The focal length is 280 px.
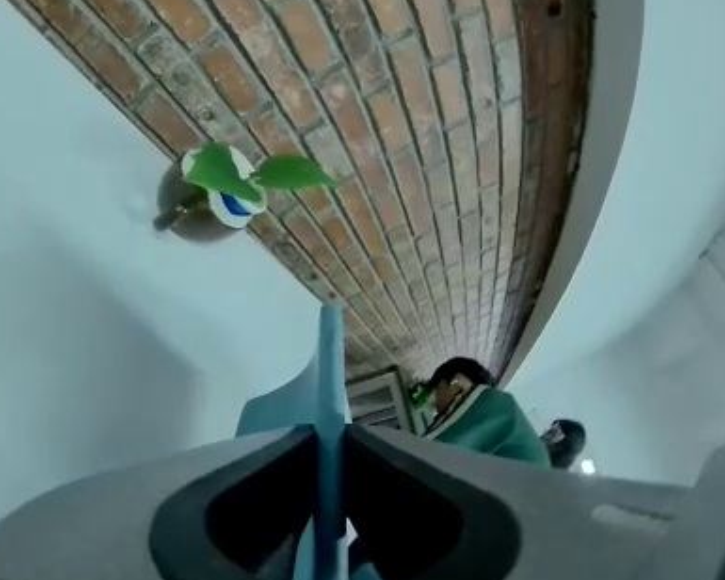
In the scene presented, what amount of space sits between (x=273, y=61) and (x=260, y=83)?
0.037 m

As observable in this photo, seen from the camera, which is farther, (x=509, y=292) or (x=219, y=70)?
(x=509, y=292)

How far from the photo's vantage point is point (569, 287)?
866 mm

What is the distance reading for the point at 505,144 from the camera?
52.5cm

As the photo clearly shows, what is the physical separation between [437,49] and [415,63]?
42mm

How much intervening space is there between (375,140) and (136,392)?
0.482 meters

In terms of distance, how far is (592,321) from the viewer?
1411 mm

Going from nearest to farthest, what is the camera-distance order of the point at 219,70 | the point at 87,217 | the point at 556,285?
the point at 87,217, the point at 219,70, the point at 556,285

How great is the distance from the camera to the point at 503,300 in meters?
1.138

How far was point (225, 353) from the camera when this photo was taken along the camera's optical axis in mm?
266

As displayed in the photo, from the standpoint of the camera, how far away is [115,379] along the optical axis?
144 mm

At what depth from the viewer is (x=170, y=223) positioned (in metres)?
0.201

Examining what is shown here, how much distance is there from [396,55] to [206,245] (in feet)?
1.249

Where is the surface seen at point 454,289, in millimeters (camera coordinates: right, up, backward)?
(312, 3, -951)

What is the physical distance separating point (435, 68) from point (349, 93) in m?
0.144

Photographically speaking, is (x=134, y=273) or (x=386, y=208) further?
(x=386, y=208)

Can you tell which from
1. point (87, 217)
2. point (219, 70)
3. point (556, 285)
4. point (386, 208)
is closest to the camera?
point (87, 217)

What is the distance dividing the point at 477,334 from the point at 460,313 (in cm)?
34.1

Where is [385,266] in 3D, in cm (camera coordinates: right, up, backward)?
(6.0, 6.2, -75.1)

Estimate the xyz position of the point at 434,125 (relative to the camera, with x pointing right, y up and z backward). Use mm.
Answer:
(131, 289, -459)

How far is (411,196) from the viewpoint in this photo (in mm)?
582

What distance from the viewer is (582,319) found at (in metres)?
1.292

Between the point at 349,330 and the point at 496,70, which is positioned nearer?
the point at 496,70
